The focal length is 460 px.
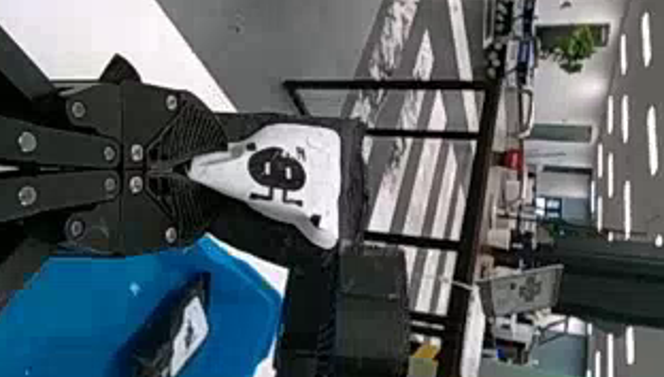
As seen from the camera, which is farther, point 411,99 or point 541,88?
point 541,88

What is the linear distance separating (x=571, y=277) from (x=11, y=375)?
1.667m

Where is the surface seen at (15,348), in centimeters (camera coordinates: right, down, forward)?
(-24.4, 12.4, 38.4)

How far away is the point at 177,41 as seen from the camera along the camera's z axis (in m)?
0.508

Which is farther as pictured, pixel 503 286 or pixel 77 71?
pixel 503 286

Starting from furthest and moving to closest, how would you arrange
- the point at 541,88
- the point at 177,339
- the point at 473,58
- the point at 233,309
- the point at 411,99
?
the point at 541,88 → the point at 473,58 → the point at 411,99 → the point at 233,309 → the point at 177,339

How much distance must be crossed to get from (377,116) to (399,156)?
58.2 centimetres

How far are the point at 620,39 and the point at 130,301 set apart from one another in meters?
9.041

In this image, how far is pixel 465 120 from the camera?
18.911 ft

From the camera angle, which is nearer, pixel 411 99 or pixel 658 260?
pixel 658 260

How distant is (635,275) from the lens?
1524mm

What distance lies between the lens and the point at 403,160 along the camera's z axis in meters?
3.729

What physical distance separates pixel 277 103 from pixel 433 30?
9.057ft

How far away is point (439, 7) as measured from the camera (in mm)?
4427

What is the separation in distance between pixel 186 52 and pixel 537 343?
770.4cm

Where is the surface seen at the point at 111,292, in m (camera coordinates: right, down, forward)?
(-0.209, 0.099, 0.463)

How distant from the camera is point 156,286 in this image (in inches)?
20.22

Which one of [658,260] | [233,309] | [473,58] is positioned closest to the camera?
[233,309]

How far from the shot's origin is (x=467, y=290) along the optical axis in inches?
49.32

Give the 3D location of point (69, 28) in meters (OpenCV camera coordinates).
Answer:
(-0.220, -0.135, 0.401)

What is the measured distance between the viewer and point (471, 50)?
610.1 cm

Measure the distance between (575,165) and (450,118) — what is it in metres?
3.821

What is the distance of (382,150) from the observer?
128.74 inches
